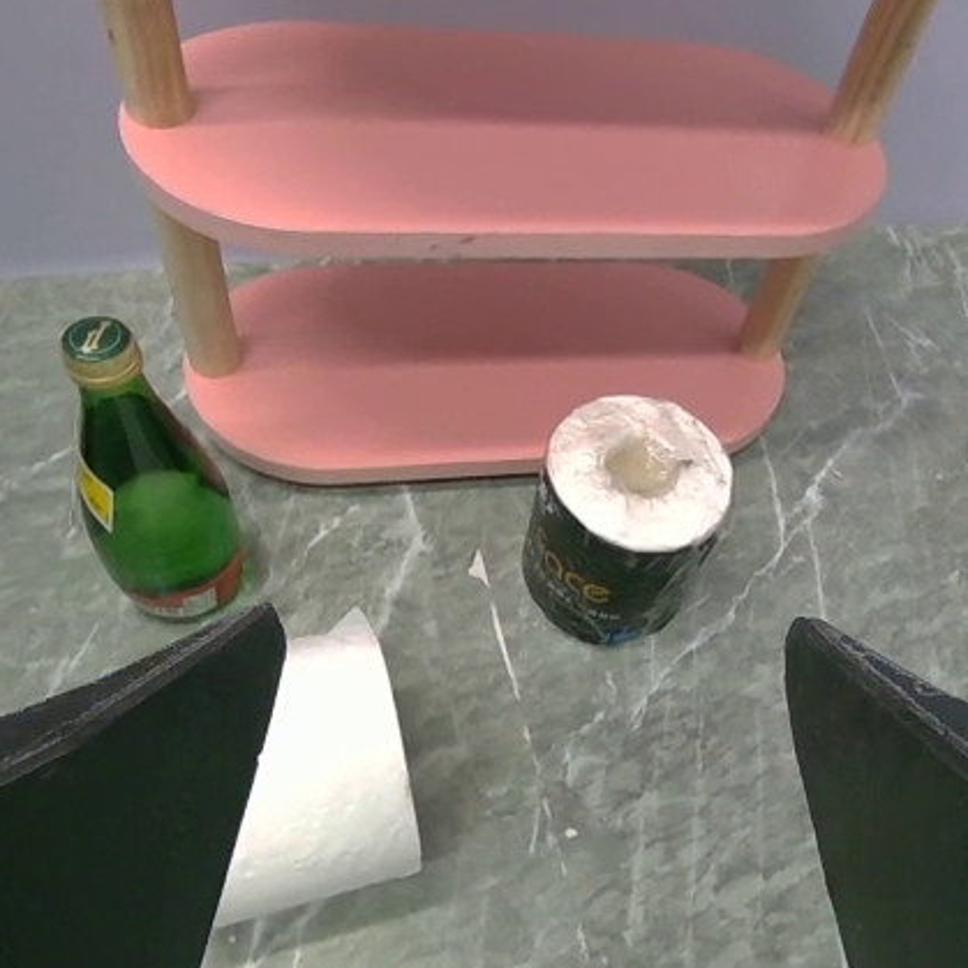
Input: Please report the left/right offset of the white roll seen at (329, 828) from the gripper. Tell me briefly.
Output: Maybe 0.087 metres to the left.
Input: Give the distance from the end effector fingertips to the green bottle seen at (155, 497). Tell me briefly.
Output: Roughly 0.317 metres.
